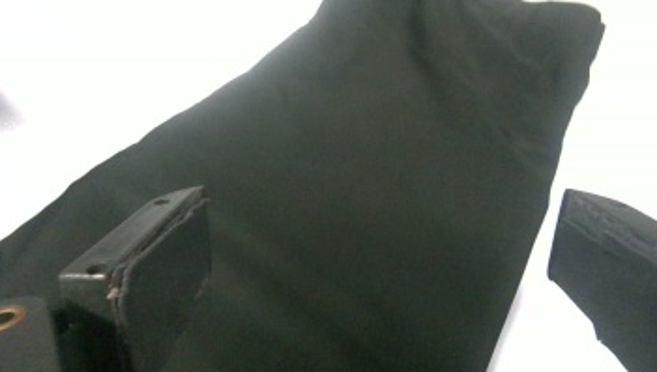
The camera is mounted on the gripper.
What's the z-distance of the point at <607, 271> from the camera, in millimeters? 74 mm.
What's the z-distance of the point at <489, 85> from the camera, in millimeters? 233 mm.
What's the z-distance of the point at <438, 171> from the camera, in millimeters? 207 mm.
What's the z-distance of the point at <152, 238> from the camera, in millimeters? 71 mm.
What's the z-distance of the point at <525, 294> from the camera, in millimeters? 176 mm.
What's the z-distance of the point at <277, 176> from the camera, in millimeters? 207 mm.
